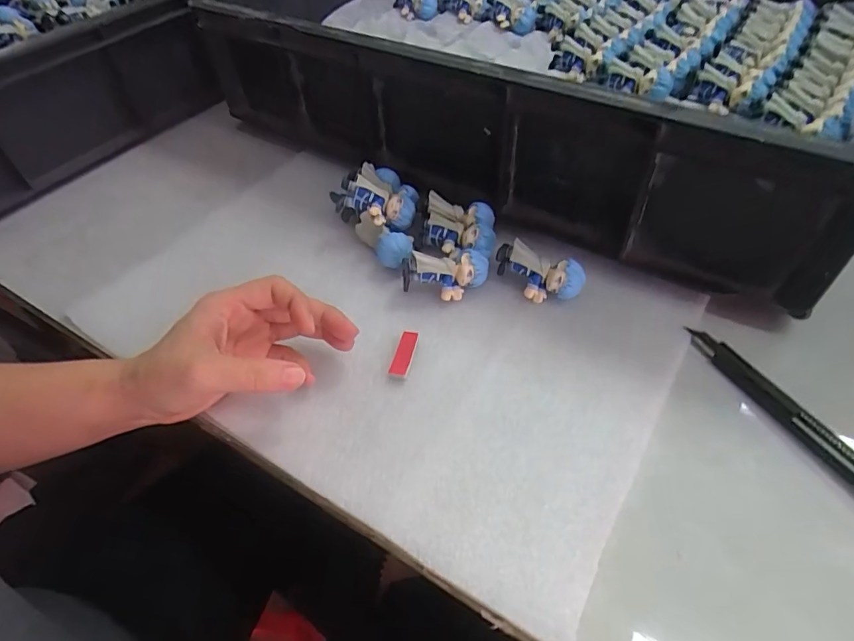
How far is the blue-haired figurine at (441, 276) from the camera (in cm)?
36.0
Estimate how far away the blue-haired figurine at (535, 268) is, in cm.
35.4
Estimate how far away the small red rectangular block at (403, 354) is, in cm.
33.1
